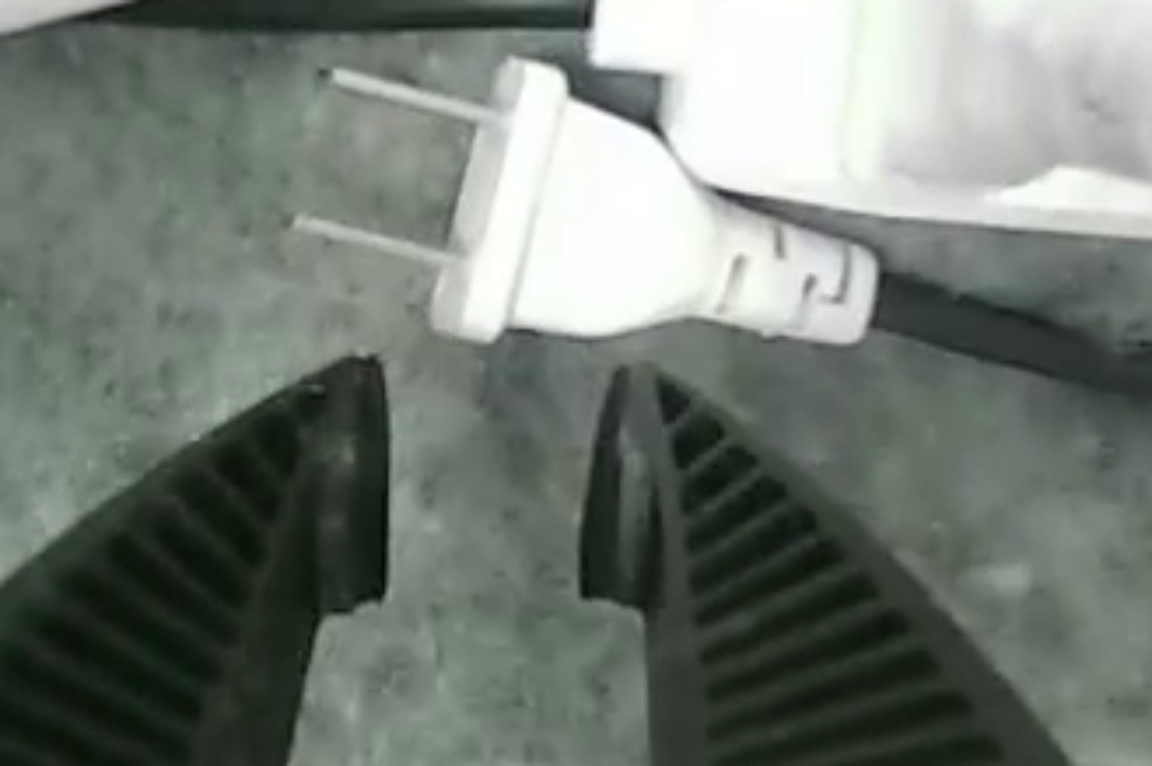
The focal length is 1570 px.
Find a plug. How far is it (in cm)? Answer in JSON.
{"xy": [586, 232], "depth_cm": 12.7}
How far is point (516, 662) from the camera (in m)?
0.152
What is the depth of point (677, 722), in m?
0.094
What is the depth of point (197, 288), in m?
0.141
